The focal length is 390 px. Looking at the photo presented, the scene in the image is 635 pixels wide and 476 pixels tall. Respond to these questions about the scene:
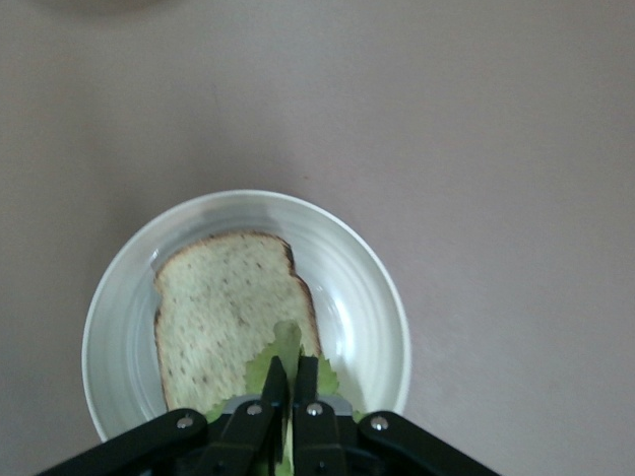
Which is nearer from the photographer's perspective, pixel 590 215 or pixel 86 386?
pixel 86 386

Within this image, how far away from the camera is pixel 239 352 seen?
0.246m

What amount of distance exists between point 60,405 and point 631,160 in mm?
423

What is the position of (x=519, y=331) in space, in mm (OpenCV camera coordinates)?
(135, 63, 259)

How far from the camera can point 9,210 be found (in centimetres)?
27.4

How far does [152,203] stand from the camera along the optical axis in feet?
0.893

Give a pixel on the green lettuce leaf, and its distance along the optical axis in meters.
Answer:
(290,364), 0.148 meters

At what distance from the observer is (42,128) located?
279mm

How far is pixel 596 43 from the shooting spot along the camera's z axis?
0.905 ft

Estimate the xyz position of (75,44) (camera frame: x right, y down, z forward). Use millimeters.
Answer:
(-175, -141, 284)

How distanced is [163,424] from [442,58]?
28.0cm

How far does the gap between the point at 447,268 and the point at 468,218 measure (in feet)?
0.122

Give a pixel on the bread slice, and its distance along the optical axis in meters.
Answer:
(232, 313), 0.248 meters

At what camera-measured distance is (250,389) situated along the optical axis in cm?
15.3

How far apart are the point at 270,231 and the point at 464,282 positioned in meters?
0.134

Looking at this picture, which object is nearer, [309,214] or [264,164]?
[309,214]

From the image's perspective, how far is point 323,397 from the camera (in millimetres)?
128

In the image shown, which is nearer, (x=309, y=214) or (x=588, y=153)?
(x=309, y=214)

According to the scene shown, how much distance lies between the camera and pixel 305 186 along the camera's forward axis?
0.889 ft
